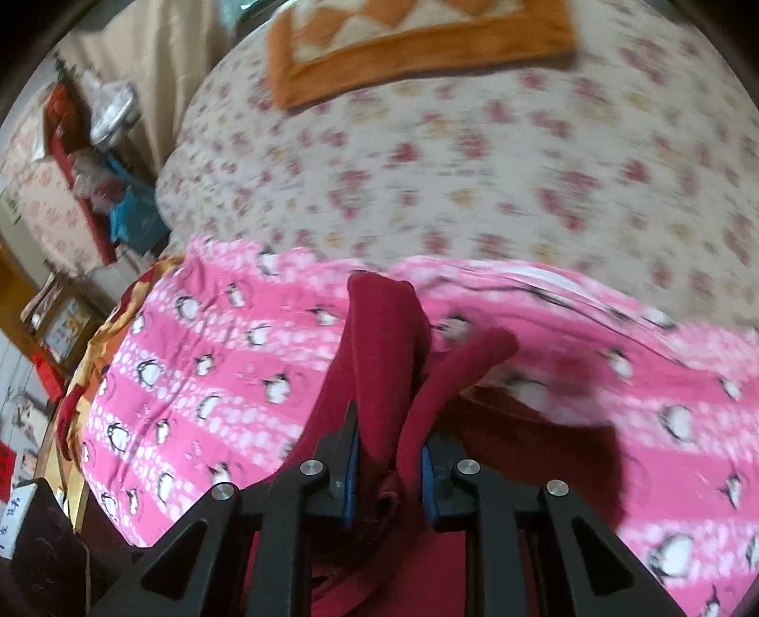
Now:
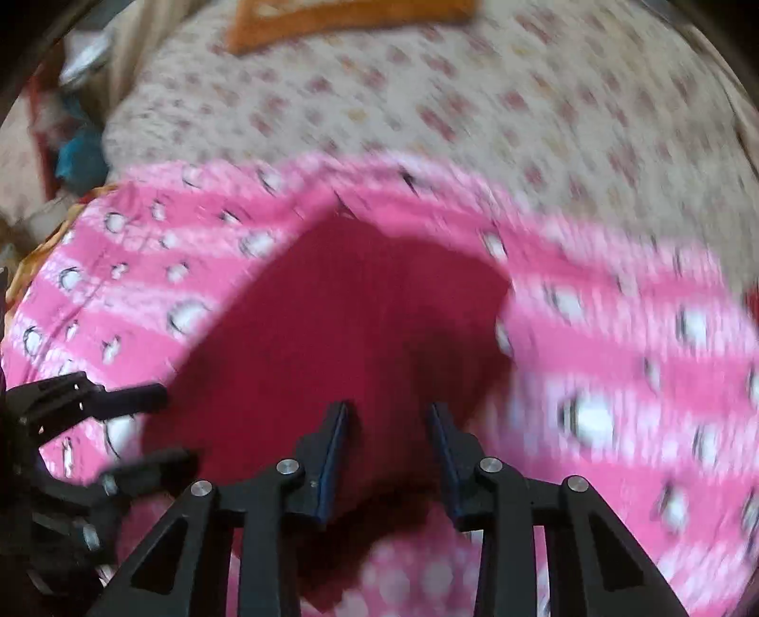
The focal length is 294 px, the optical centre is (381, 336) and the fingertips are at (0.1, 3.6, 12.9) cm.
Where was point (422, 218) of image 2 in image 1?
[551, 337]
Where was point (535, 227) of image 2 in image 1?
[661, 337]
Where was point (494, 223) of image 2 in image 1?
[624, 339]
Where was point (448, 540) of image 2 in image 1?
out of view
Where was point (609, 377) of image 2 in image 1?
[697, 499]
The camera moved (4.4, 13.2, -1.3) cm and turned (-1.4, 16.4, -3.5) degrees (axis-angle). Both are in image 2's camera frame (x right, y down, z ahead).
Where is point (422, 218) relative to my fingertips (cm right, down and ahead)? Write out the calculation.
In image 1: (551, 337)
Lens distortion: too large to triangulate
Depth ≈ 30.7 cm
Right of the camera ≈ 4.6 cm
Down from the camera ≈ -13.2 cm
From the fingertips = (right, down, depth) - fingertips = (4.6, -13.2, 30.7) - (0.1, 3.6, 12.9) = (4.5, -16.8, 17.8) cm
Between the fingers? no
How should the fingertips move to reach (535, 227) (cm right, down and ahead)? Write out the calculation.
In image 1: (661, 337)
Lens distortion: too large to triangulate
Depth ≈ 27.2 cm
Right of the camera ≈ 16.7 cm
Down from the camera ≈ -11.9 cm
From the fingertips = (right, down, depth) - fingertips = (16.7, -11.9, 27.2) - (0.1, 3.6, 12.9) = (16.6, -15.5, 14.3) cm
Between the fingers? no
